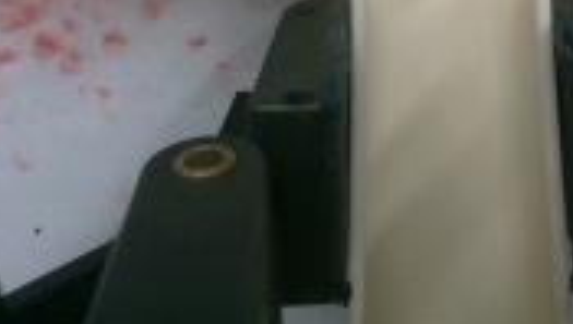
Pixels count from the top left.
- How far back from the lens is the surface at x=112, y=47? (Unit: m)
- It's 0.117 metres away.
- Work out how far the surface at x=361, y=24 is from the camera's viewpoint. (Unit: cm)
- Estimated at 8.5 centimetres.
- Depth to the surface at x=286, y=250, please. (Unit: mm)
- Approximately 73 millimetres.
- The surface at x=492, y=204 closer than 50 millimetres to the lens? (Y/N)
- N.
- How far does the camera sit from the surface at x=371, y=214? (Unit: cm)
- 9.3 centimetres.
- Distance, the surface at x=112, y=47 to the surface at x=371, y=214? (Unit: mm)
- I get 51 millimetres.
